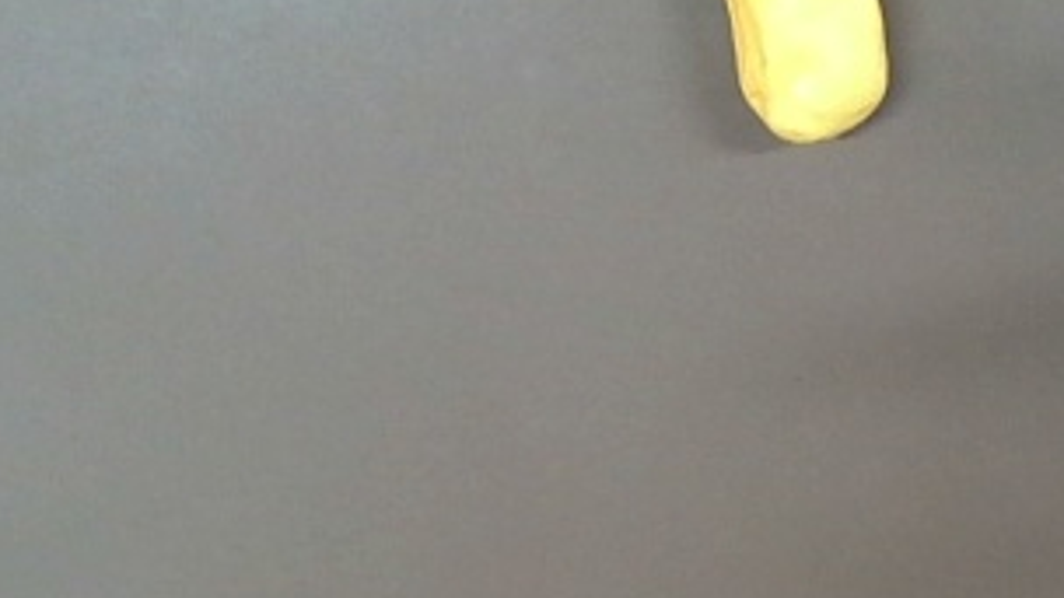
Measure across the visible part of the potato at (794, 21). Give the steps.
Actual size: about 5.8 cm
Endpoints: (731, 34), (882, 4)
Apparent size = sqrt((882 - 731)^2 + (34 - 4)^2) = 154 px
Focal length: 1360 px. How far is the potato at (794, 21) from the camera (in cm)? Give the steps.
Distance = focal length * actual size / apparent size = 1360 * 5.8 / 154 = 51.2 cm
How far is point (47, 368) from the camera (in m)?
0.609
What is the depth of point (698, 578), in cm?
63.0
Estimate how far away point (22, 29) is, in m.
0.567
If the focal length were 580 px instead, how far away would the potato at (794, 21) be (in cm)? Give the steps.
Distance = focal length * actual size / apparent size = 580 * 5.8 / 154 = 21.8 cm
